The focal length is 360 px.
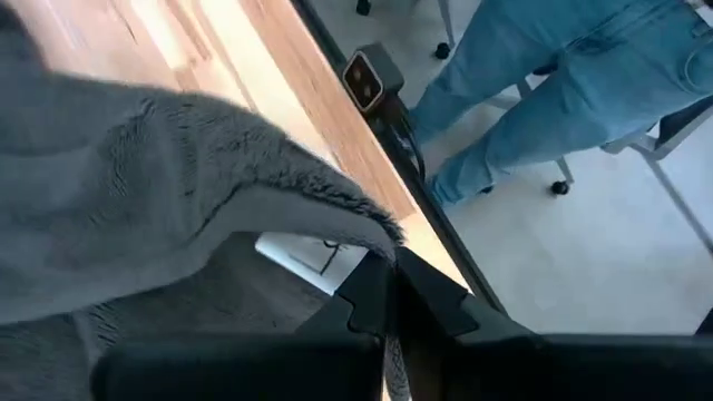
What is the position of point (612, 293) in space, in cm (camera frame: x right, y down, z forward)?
(101.0, 35.7, 142.8)

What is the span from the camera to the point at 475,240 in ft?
4.252

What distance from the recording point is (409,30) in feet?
4.894

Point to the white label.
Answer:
[295,258]

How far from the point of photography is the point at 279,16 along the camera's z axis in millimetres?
370

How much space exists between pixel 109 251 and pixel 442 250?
275mm

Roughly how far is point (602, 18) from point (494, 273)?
0.870 m

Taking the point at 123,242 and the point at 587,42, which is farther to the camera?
the point at 587,42

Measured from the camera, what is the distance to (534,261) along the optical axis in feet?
4.435

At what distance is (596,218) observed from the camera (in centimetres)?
152.0

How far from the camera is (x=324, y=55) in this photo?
37.3cm

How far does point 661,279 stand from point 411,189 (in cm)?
175.5

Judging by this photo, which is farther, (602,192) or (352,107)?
(602,192)

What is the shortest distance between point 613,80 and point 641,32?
83mm

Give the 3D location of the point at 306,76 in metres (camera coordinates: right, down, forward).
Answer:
(-0.052, -0.128, 0.359)

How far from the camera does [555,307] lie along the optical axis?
132.0 cm

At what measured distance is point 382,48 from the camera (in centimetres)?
33.0
